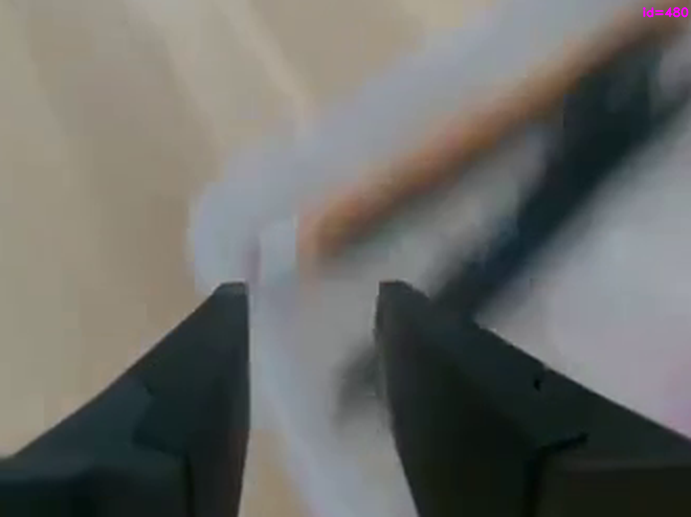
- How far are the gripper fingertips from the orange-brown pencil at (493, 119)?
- Roughly 0.155 m
